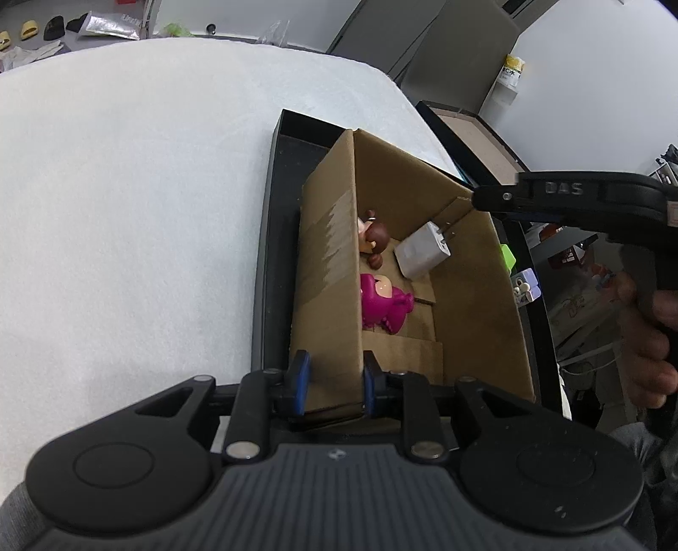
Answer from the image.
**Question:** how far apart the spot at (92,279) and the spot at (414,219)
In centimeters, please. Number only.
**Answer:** 28.6

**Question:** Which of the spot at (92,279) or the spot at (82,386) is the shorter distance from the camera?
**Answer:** spot at (82,386)

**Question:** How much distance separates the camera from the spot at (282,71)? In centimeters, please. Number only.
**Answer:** 39.3

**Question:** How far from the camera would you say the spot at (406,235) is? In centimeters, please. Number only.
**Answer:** 31.5

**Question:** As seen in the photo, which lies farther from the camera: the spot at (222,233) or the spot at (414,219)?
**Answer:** spot at (414,219)

